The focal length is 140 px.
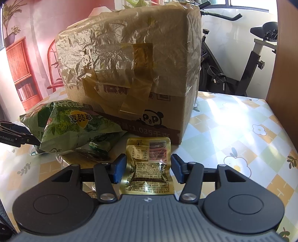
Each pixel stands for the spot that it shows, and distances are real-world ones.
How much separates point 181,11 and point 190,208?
0.177 metres

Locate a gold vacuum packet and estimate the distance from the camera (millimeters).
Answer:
(149, 164), 127 millimeters

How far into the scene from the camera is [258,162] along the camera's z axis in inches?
7.14

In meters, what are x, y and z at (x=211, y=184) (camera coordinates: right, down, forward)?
(0.089, 0.086, 0.166)

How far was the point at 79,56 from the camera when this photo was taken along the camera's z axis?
0.215 metres

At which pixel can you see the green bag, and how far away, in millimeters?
[74, 128], 181 millimeters

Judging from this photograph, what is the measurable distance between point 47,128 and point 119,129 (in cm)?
13.5

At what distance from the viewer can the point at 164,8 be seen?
121mm

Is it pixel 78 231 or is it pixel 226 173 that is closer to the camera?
pixel 78 231

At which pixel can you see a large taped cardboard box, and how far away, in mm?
[130,74], 193 mm

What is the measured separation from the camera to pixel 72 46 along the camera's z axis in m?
0.207

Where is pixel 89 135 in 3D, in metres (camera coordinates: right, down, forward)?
(-0.093, 0.019, 0.207)

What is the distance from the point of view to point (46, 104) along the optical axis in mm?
183

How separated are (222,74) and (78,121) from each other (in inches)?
31.30

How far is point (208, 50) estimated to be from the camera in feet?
2.997

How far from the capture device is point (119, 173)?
95mm

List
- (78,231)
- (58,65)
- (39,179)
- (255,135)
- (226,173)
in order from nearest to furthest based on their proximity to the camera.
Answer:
(78,231)
(226,173)
(39,179)
(255,135)
(58,65)

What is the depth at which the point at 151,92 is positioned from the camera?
19.8 centimetres

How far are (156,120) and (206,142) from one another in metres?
0.103

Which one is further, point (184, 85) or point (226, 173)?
point (184, 85)
